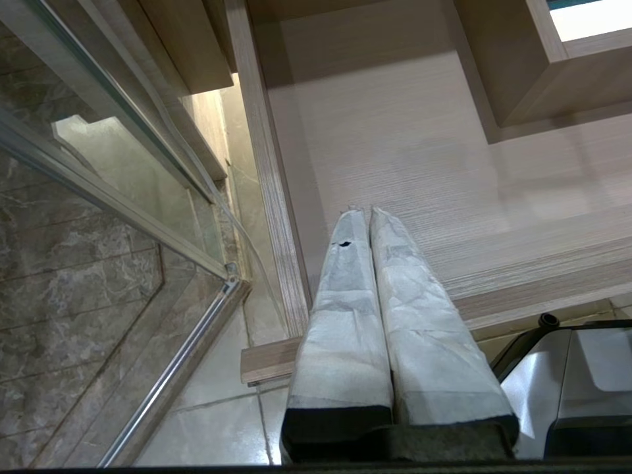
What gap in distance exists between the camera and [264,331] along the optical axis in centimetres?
60.4

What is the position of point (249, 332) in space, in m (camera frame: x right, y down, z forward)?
(-0.095, 0.137, 0.604)

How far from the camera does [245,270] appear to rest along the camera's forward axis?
1.994 ft

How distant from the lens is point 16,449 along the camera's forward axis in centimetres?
55.0

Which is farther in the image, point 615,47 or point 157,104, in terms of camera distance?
point 157,104

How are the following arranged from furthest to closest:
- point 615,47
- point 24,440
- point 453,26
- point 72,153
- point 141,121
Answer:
1. point 24,440
2. point 453,26
3. point 141,121
4. point 615,47
5. point 72,153

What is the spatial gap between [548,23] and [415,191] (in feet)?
0.586

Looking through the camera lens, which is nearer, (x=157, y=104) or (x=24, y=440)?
(x=157, y=104)

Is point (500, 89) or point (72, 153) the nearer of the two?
point (72, 153)

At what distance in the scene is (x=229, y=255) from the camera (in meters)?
0.604

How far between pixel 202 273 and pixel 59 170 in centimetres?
35.3

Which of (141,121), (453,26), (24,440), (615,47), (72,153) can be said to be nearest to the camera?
(72,153)

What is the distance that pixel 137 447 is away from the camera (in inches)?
21.84

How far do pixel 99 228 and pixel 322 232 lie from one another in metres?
0.391

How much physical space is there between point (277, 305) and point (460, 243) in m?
0.288

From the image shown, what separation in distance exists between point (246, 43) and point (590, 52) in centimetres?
28.2

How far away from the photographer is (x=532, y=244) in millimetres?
409

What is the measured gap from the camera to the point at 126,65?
0.381 m

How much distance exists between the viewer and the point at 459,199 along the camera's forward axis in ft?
1.389

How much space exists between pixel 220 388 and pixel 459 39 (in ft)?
1.734

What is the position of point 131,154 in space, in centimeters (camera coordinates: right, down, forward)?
(-16.1, -7.2, 37.3)

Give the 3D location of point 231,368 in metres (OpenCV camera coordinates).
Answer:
(-0.118, 0.184, 0.590)

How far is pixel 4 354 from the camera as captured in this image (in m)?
0.581
